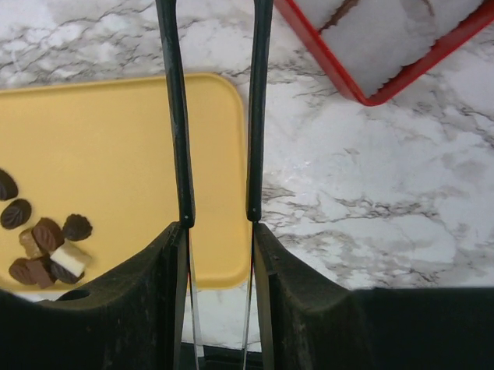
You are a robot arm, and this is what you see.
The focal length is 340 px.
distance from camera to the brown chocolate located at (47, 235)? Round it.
35 cm.
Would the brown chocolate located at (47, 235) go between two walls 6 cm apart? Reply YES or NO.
YES.
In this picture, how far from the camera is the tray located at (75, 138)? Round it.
33 cm.
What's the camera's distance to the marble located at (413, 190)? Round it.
33 cm.
